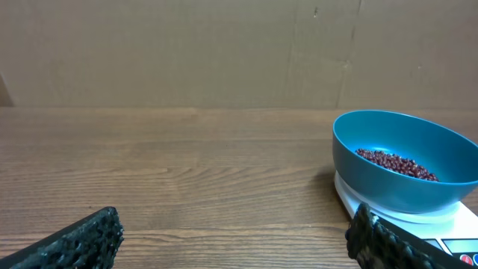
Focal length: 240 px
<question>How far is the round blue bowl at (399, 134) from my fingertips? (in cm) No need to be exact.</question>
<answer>38</answer>
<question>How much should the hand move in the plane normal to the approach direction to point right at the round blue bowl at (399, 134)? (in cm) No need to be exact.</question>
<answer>right 25 / down 9</answer>
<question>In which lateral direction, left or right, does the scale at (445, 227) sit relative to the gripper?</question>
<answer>right</answer>
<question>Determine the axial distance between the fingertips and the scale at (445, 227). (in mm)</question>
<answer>136</answer>
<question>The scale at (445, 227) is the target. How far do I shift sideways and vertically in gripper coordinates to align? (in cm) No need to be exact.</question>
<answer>right 24 / down 15</answer>
